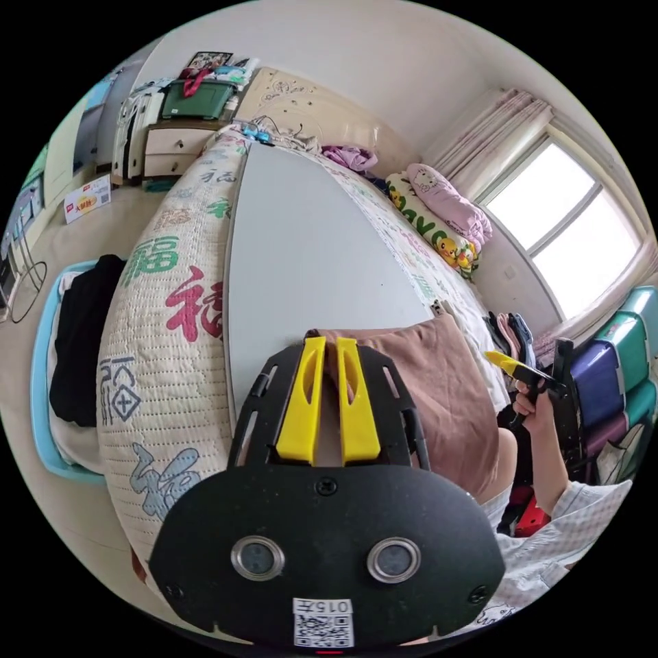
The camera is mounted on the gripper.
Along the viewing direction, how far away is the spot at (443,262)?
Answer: approx. 1.127 meters
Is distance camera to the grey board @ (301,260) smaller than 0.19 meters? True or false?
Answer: false
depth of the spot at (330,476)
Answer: approx. 0.048 meters
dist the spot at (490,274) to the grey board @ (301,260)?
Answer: approx. 1.919 meters
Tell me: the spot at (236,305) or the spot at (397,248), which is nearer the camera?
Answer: the spot at (236,305)
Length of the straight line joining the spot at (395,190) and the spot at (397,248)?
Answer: approx. 1.189 meters
